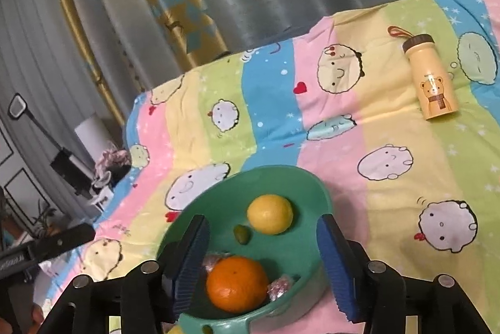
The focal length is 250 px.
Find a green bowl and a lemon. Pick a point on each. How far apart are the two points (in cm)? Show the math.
Green bowl: pixel (306, 178), depth ~ 27.6 cm
Lemon: pixel (270, 214), depth ~ 29.6 cm
Difference across the image ~ 6.1 cm
Depth difference = 29.6 - 27.6 = 2.0 cm
Total distance = sqrt(difference across the image**2 + depth difference**2) = sqrt(6.1**2 + 2.0**2) = 6.4 cm
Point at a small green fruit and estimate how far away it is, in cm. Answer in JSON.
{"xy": [241, 234], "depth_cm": 32.5}
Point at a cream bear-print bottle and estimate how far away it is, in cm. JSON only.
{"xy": [431, 82], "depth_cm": 31.9}
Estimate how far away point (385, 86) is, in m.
0.411
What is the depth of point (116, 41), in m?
0.935
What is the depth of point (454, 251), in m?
0.176
